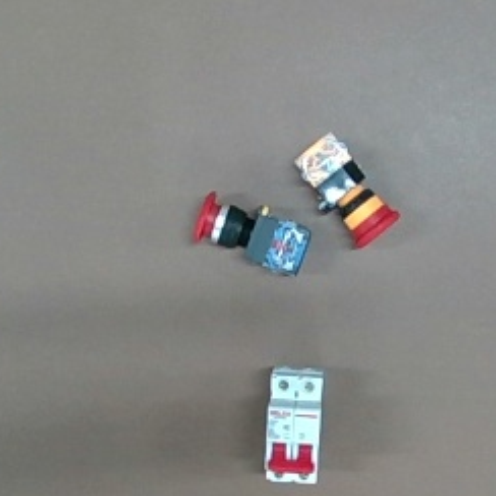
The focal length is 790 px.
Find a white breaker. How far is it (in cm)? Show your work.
Location: (293, 389)
Edge pixels: (290, 480), (296, 368)
Span in pixels = √((296 - 290)² + (480 - 368)²) = 112 px
Real span ≈ 7.6 cm
Distance = focal length × real span / span in pixels = 790 × 7.6 / 112 = 53.6 cm
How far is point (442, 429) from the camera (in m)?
0.593
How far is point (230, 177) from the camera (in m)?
0.562
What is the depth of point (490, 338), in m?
0.582
